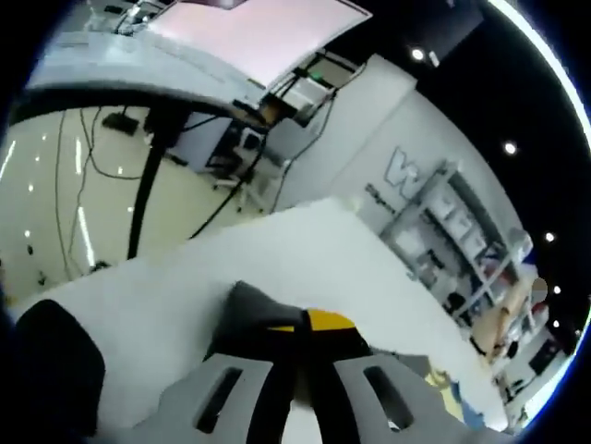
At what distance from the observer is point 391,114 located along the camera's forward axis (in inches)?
81.39

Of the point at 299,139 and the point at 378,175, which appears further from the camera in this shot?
the point at 378,175

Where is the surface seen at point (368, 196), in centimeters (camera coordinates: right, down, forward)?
(93.1, -33.2, 251.6)

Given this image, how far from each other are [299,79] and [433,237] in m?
3.417

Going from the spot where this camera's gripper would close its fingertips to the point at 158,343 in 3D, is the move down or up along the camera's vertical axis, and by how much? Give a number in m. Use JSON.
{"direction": "down", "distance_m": 0.028}

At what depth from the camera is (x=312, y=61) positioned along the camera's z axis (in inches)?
107.86

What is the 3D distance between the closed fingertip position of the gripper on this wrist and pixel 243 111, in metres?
0.164

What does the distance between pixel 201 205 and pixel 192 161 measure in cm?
61.1

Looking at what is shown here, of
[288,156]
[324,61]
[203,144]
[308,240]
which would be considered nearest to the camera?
[308,240]

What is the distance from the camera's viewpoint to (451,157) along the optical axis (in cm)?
204.1

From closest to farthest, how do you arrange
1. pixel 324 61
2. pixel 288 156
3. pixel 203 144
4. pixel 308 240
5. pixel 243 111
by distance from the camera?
1. pixel 243 111
2. pixel 308 240
3. pixel 203 144
4. pixel 288 156
5. pixel 324 61

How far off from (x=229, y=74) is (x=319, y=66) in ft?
12.154

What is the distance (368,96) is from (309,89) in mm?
1313

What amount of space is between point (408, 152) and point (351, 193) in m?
1.011

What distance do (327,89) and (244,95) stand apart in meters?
3.409

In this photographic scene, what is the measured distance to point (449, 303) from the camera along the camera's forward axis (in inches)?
71.15

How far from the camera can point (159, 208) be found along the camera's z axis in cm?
109.7

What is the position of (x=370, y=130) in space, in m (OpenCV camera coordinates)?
(0.870, -1.105, 2.115)

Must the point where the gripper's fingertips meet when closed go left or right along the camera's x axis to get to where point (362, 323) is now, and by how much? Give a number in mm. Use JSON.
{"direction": "right", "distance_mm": 96}

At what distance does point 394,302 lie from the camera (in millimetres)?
407

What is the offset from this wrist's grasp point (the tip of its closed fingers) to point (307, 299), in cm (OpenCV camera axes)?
(1.2, 4.3, 10.0)

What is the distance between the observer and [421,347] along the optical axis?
30.4 centimetres

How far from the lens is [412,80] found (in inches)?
70.58

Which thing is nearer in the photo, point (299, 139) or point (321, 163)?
point (299, 139)

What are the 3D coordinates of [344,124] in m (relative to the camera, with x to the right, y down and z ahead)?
(0.560, -1.197, 2.180)

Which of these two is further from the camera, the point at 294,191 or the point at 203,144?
the point at 294,191

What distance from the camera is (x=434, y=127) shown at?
2.046 m
